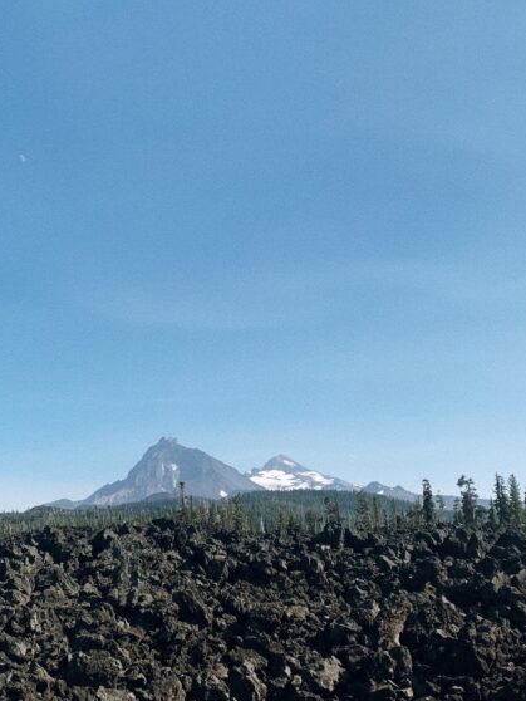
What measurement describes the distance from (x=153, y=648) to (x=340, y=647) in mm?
12307

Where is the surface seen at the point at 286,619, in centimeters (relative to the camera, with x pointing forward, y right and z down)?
(5683, 139, 1897)

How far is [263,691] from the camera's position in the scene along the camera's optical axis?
147ft

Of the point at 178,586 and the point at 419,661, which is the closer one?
the point at 419,661

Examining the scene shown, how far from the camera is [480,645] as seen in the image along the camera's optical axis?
163 ft

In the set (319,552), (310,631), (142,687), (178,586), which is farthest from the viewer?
(319,552)

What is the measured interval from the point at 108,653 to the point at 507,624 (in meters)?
27.6

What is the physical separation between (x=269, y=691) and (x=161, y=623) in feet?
43.3

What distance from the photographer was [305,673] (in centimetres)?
4657

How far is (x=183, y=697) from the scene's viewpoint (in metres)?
44.7

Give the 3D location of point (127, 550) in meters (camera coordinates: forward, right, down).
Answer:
(79.27, -14.30, 20.42)

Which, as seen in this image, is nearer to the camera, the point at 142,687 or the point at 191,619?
the point at 142,687

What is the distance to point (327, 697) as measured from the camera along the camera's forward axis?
145 ft

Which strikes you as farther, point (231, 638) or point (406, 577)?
point (406, 577)

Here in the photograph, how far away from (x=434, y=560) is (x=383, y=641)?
24858 millimetres

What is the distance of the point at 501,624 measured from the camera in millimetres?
55945

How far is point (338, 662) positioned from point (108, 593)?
897 inches

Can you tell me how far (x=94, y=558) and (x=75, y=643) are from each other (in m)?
26.6

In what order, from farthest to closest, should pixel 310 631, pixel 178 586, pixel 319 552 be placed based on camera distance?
pixel 319 552
pixel 178 586
pixel 310 631

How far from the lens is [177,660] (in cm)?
4954

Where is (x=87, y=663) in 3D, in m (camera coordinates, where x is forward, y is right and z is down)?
(46.99, -10.79, 18.64)

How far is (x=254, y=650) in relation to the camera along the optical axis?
5105 centimetres

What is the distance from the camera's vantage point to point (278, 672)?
48.1m
